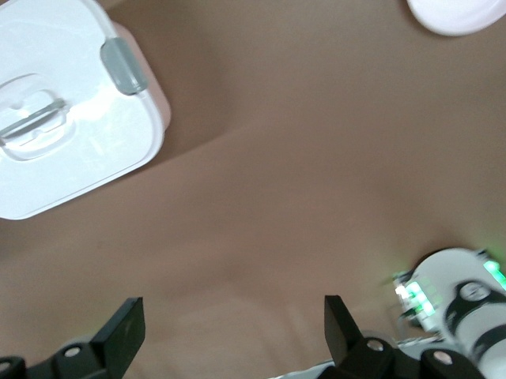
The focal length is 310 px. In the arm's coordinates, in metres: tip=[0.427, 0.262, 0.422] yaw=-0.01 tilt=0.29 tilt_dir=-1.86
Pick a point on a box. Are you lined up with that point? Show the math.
Box: at (71, 166)
Going straight down, the gripper lands at: (265, 134)
Gap right in the picture ≈ -0.276 m
Gap up in the picture ≈ -0.016 m
Picture right, in the arm's axes = (cos(yaw), sin(yaw)) = (cos(-0.01), sin(-0.01)) = (1.000, -0.010)
Picture up, in the arm's axes = (-sin(yaw), cos(yaw)) = (0.010, 1.000)
Move = gap right × picture right + gap up × picture up = -0.276 × (1.000, -0.010) + (-0.016) × (0.010, 1.000) = (-0.276, -0.013) m
New position = tip + move = (0.427, 0.262) + (-0.276, -0.013) = (0.151, 0.249) m
Distance to move = √((-0.276)² + (-0.013)²) = 0.276 m
Lined up (within 0.02 m)? 0.276 ≥ 0.02, so no
